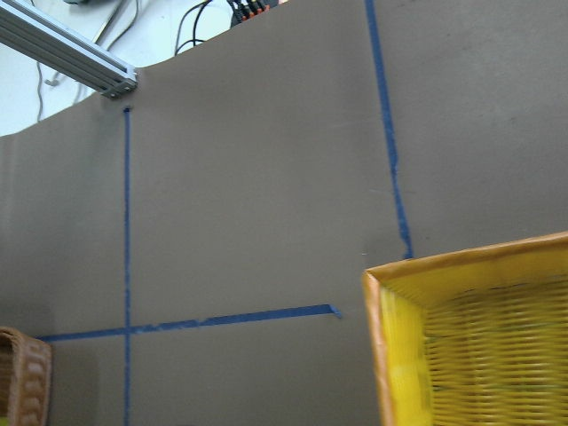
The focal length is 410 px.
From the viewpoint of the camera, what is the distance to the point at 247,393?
0.47 m

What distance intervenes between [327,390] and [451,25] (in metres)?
0.41

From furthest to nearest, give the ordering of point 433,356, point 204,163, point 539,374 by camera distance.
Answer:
point 204,163 > point 433,356 > point 539,374

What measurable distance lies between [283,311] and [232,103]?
286mm

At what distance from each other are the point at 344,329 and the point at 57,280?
0.49m

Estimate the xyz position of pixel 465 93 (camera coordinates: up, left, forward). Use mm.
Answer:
(120, -183, 416)

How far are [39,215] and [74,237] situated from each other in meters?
0.11

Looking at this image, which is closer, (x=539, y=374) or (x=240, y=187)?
(x=539, y=374)

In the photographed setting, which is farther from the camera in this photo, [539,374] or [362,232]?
[362,232]

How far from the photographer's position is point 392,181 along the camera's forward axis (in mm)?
435

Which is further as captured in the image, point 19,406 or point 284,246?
point 19,406

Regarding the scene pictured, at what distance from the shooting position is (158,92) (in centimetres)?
63.3

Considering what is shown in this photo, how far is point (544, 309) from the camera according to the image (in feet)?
1.14

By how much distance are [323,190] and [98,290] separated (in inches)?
15.08

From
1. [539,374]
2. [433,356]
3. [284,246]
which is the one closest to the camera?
[539,374]

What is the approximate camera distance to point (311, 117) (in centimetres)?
49.6

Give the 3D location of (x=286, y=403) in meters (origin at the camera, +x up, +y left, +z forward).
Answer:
(-0.208, -0.001, 0.445)

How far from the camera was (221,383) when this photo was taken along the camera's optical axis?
48.8cm

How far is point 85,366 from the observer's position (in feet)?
1.96

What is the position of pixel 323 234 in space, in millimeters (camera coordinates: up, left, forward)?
(-26, -43, 461)

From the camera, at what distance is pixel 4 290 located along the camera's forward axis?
0.73 metres

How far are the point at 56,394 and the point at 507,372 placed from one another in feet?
2.01

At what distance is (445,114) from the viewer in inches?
16.62
